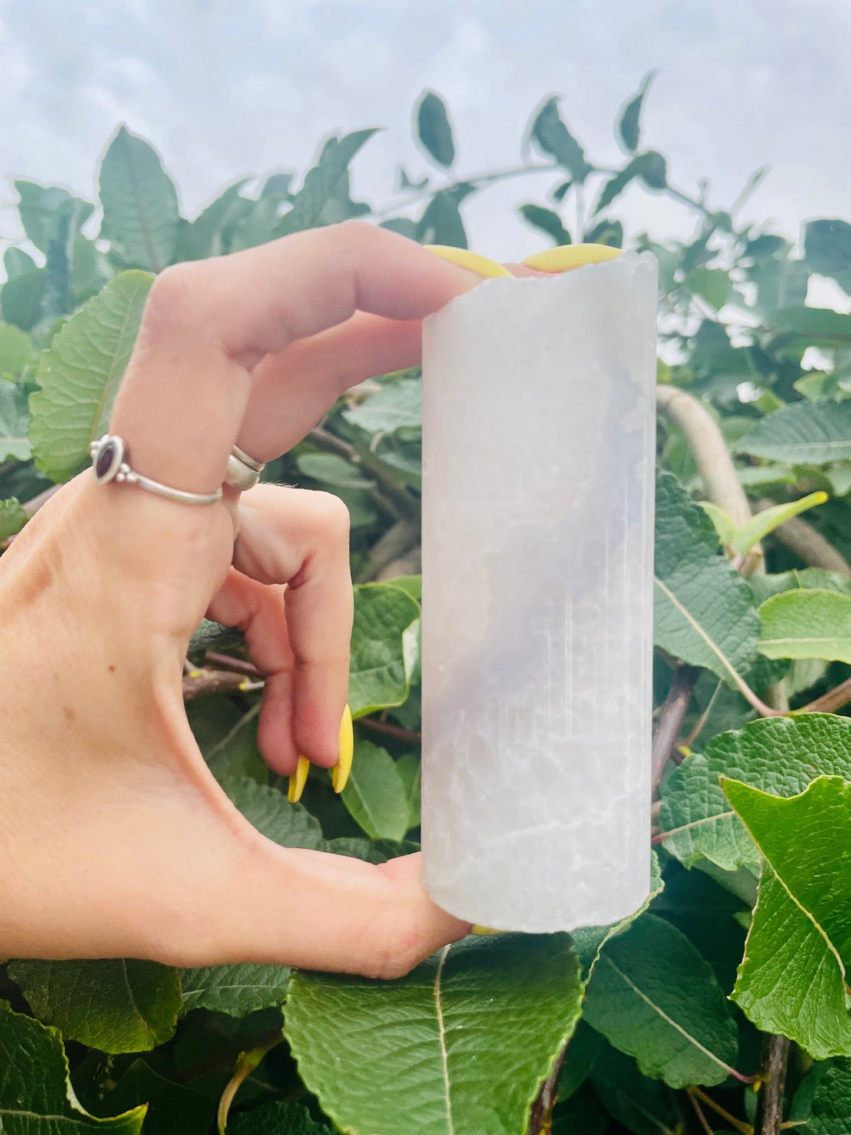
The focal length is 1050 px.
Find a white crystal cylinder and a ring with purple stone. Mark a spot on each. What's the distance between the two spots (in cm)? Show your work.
White crystal cylinder: pixel (540, 598), depth ≈ 15.0 cm
Ring with purple stone: pixel (123, 475), depth ≈ 14.4 cm
Gap across the image ≈ 6.1 cm
Depth gap = 15.0 - 14.4 = 0.6 cm
Distance = sqrt(gap across the image^2 + depth gap^2) = sqrt(6.1^2 + 0.6^2) = 6.1 cm
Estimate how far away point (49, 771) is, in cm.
15.4
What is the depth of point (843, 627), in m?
0.221
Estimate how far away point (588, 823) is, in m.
0.153
